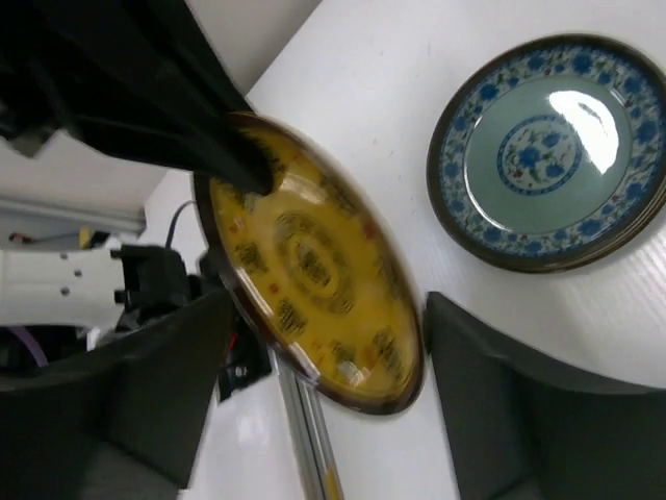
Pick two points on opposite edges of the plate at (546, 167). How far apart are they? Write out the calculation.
True size ≈ 14.9 cm
Edge pixels: (546, 39), (546, 271)
Size in pixels = 271 − 39 = 232 px
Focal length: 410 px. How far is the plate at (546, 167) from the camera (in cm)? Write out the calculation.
Depth = focal length × true size / size in pixels = 410 × 14.9 / 232 = 26.3 cm
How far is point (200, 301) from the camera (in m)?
0.127
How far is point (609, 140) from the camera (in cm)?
24.1
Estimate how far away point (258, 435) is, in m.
0.443
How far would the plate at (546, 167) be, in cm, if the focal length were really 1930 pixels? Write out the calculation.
Depth = focal length × true size / size in pixels = 1930 × 14.9 / 232 = 124.0 cm
